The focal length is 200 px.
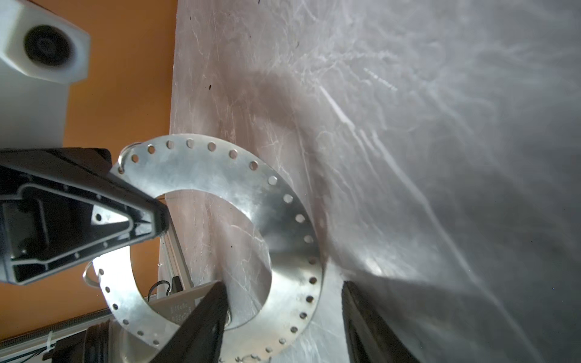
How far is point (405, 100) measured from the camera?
7.8 cm

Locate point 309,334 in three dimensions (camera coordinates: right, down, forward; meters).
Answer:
(0.015, 0.086, 0.118)

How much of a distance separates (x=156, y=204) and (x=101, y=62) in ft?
1.443

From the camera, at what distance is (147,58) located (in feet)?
1.377

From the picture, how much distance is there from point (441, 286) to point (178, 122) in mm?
428

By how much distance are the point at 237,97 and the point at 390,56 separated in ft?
0.464

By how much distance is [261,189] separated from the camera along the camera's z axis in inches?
4.28

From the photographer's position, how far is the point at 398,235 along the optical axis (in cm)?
8.0

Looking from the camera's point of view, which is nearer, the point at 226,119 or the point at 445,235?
the point at 445,235

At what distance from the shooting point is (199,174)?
0.113m

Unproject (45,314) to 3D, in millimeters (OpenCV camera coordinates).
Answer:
(-559, 307, 479)

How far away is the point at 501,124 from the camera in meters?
0.058

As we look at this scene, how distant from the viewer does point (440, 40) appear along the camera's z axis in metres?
0.069

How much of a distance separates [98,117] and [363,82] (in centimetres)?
52.0

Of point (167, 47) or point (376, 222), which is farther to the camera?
point (167, 47)

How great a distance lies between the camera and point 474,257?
63mm

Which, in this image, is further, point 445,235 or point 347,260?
point 347,260

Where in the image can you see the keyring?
(220,169)
